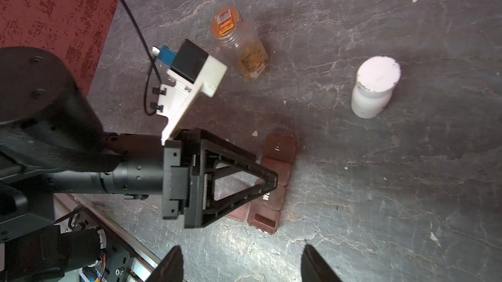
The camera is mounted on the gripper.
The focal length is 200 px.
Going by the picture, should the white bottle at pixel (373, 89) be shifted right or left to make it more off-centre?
right

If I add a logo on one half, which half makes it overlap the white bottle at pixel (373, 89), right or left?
right

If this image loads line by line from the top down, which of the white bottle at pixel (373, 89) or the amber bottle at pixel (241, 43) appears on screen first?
the amber bottle

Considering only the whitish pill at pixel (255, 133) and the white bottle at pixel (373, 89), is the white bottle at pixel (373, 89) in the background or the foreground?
the foreground

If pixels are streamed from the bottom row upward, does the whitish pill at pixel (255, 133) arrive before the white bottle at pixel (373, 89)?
yes

